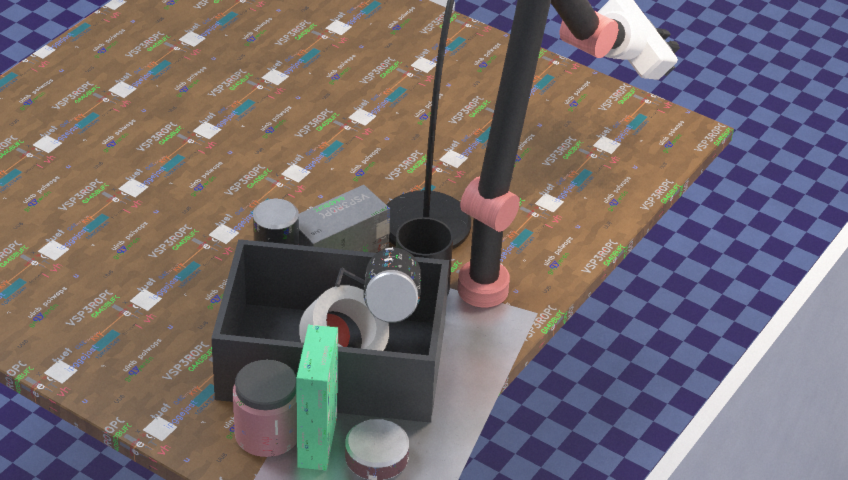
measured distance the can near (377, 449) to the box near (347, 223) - 0.41 m.
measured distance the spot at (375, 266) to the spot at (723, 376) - 1.43 m.
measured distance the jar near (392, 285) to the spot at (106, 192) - 0.62 m.
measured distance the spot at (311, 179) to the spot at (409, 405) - 0.53 m.
